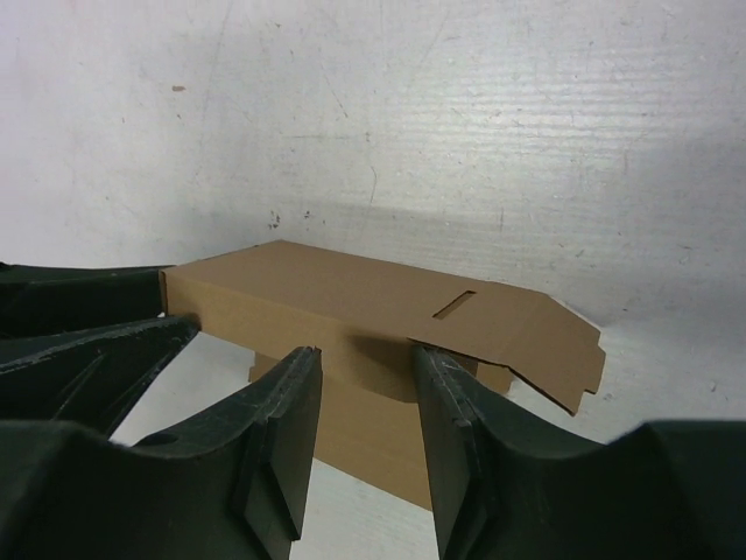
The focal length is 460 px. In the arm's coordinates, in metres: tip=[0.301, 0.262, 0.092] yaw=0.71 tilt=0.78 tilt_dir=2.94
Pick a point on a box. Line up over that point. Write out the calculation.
Box: at (273, 298)
Going straight down, the gripper lands at: (381, 323)
Offset right in the picture ~ -0.046 m
Offset up in the picture ~ 0.002 m
Picture right, in the arm's axes = (cos(yaw), sin(yaw)) = (cos(0.71), sin(0.71)) = (0.758, 0.652)
Picture up, in the arm's axes = (-sin(yaw), cos(yaw)) = (-0.652, 0.758)
Move = offset right * picture right + offset up * picture up = -0.046 * (0.758, 0.652) + 0.002 * (-0.652, 0.758) = (-0.036, -0.028) m
Target = tip + move = (0.301, 0.262) + (-0.036, -0.028) = (0.265, 0.234) m
Length of the move = sqrt((-0.036)**2 + (-0.028)**2) = 0.046 m
Already lined up (within 0.02 m)? 0.046 >= 0.02, so no
